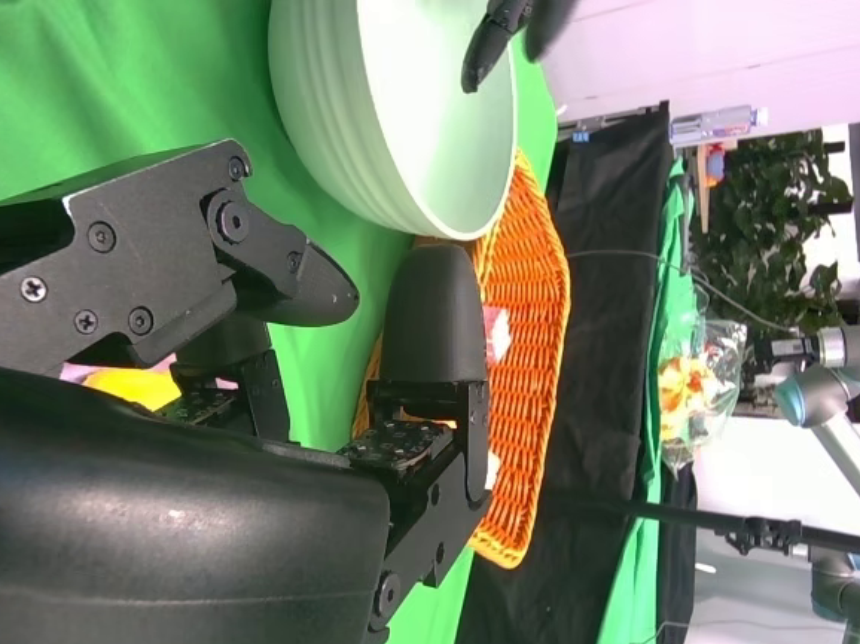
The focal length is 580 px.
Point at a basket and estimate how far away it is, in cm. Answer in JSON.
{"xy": [525, 344], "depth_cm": 54.1}
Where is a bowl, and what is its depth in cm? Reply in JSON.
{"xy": [362, 121], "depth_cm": 25.6}
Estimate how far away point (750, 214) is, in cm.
433.9
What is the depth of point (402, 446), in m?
0.141
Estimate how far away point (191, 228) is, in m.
0.106
